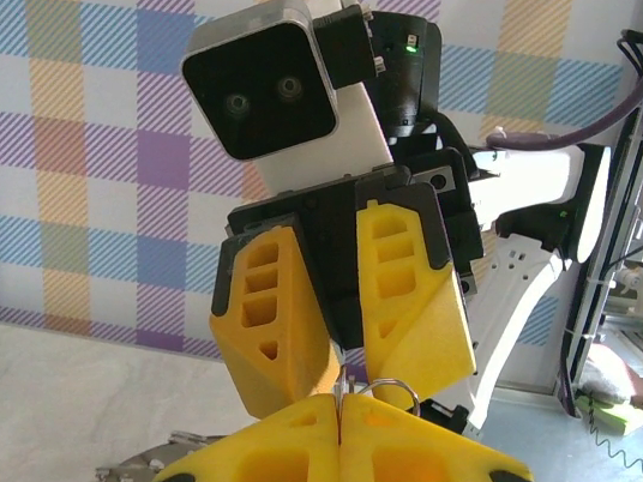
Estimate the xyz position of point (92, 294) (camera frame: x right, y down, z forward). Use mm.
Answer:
(-410, 96, 853)

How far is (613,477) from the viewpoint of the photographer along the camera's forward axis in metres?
0.58

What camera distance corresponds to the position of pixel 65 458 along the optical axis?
53.3 centimetres

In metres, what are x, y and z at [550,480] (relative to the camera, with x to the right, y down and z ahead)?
(0.286, 0.300, 0.574)

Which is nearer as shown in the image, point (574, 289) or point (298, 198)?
point (298, 198)

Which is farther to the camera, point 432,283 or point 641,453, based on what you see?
point 641,453

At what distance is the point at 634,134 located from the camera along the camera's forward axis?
63.3 centimetres

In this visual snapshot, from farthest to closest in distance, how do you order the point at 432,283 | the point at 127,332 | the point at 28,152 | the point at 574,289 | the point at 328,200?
the point at 127,332, the point at 28,152, the point at 574,289, the point at 328,200, the point at 432,283

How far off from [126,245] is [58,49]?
1.059ft

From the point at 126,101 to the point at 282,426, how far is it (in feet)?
2.55

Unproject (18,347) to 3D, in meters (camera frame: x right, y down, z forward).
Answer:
(-0.469, 0.165, 0.735)

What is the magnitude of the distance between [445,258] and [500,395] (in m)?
0.71

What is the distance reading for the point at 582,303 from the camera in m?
0.71

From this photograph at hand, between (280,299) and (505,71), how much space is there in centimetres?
65.6

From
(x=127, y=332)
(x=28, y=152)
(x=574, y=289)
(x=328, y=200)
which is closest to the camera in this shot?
(x=328, y=200)

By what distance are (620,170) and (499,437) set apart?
16.25 inches

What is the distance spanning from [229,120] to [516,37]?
631 millimetres

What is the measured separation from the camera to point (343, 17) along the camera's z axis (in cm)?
14.1

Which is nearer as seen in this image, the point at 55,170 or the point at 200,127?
the point at 200,127

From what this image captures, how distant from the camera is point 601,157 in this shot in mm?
442

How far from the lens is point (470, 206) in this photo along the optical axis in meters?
0.18

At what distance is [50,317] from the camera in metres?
0.88

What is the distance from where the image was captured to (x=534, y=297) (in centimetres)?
47.0
